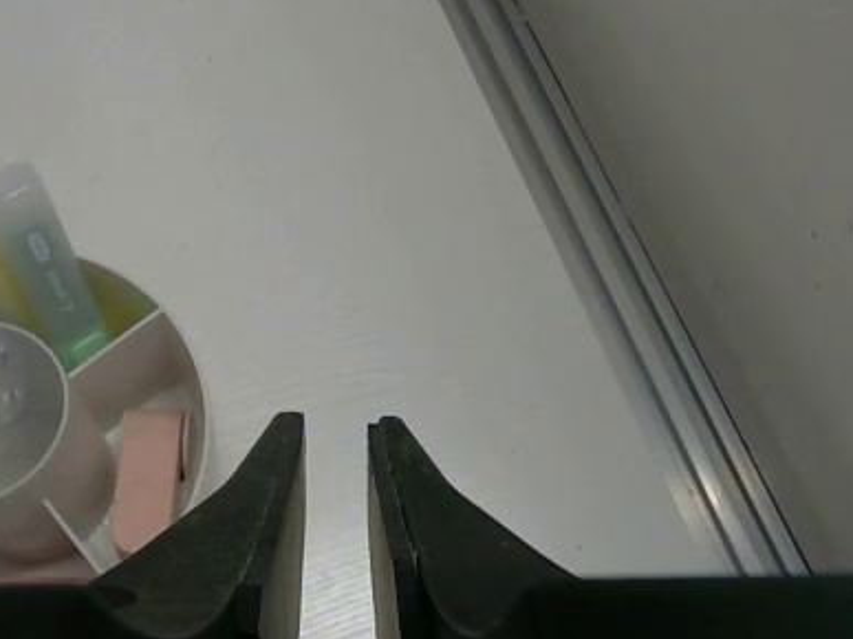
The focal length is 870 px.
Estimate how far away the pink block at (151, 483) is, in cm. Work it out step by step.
Actual size: about 2.2 cm
Edges: (117, 479), (176, 486)
Size in the image = sqrt((176 - 117)^2 + (486 - 479)^2) = 59 px
Depth = focal length * actual size / size in the image = 870 * 2.2 / 59 = 32.4 cm
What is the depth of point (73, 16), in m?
0.498
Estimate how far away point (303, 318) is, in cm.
42.5
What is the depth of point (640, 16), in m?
0.456
